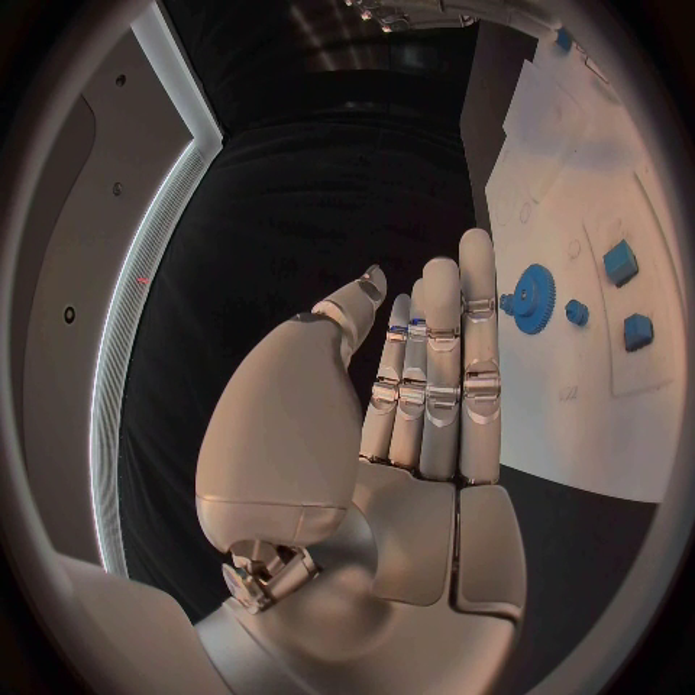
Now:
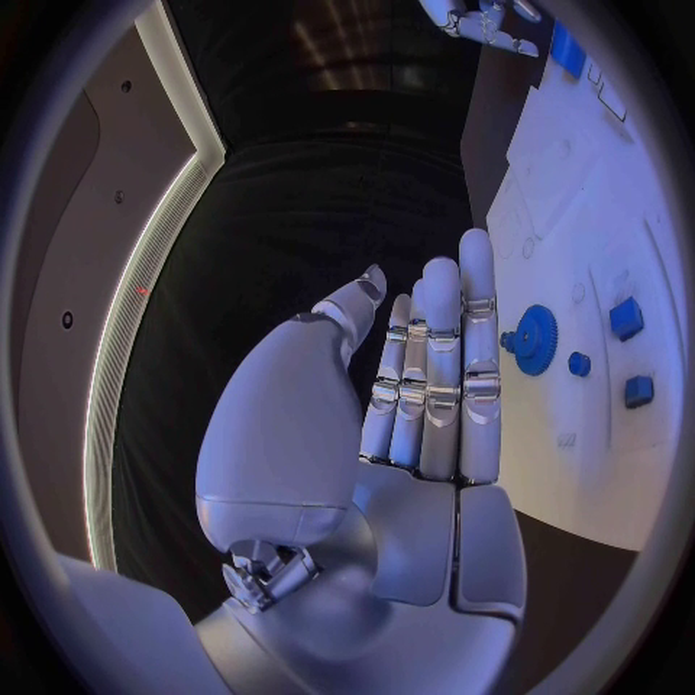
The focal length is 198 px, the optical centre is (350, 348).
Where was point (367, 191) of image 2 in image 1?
[366, 170]
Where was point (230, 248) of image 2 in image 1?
[230, 231]
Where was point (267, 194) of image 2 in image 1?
[265, 177]
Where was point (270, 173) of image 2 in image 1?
[268, 155]
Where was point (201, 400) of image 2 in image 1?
[205, 382]
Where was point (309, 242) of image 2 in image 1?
[309, 221]
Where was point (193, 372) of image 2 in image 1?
[196, 356]
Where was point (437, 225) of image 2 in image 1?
[438, 202]
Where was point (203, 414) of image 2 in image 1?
[207, 397]
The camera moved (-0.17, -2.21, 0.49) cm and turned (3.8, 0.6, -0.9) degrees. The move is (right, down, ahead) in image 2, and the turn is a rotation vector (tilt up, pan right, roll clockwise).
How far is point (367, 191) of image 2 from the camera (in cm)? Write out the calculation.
Same point in image 1: (366, 170)
Lens distortion: too large to triangulate
Estimated depth ≈ 84.5 cm
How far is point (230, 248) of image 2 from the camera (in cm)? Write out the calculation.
Same point in image 1: (230, 231)
Lens distortion: too large to triangulate
Estimated depth ≈ 92.3 cm
